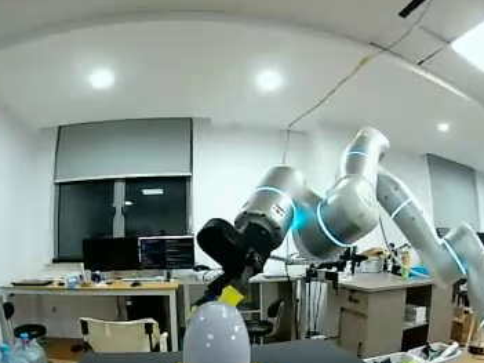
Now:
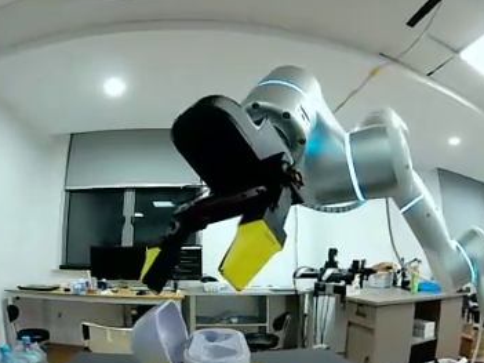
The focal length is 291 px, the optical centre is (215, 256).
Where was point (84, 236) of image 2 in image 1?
[76, 229]
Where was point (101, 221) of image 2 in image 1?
[92, 213]
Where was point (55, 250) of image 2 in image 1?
[47, 244]
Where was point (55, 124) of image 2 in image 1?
[43, 118]
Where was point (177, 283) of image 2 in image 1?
[170, 272]
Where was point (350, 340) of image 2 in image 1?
[343, 325]
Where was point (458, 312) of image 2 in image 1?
[449, 297]
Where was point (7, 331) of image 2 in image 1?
[4, 329]
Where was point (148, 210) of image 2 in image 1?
[137, 198]
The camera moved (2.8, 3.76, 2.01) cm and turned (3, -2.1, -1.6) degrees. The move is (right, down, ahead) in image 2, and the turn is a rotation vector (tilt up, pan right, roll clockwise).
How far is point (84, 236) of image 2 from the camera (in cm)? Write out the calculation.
Same point in image 1: (76, 229)
Lens distortion: too large to triangulate
Estimated depth ≈ 302.4 cm
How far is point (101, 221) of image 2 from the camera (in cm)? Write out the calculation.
Same point in image 1: (92, 213)
Lens distortion: too large to triangulate
Estimated depth ≈ 305.2 cm
